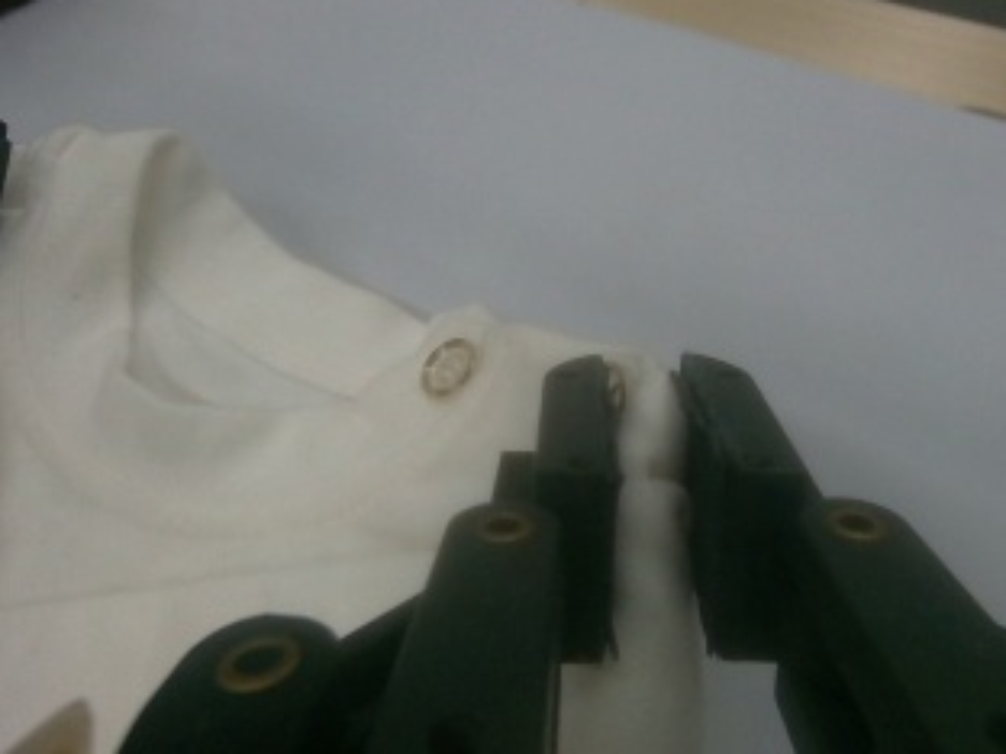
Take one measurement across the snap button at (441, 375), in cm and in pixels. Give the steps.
True size ~ 1.3 cm
Endpoints: (427, 394), (469, 341)
Size in the image = sqrt((469 - 427)**2 + (394 - 341)**2) = 68 px
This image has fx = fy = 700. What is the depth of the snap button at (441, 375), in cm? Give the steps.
Depth = focal length * true size / size in the image = 700 * 1.3 / 68 = 13.4 cm
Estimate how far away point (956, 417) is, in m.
0.16
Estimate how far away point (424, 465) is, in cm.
12.2
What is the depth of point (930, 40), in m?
0.28
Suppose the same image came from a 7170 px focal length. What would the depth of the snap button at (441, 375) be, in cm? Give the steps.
Depth = focal length * true size / size in the image = 7170 * 1.3 / 68 = 137.1 cm
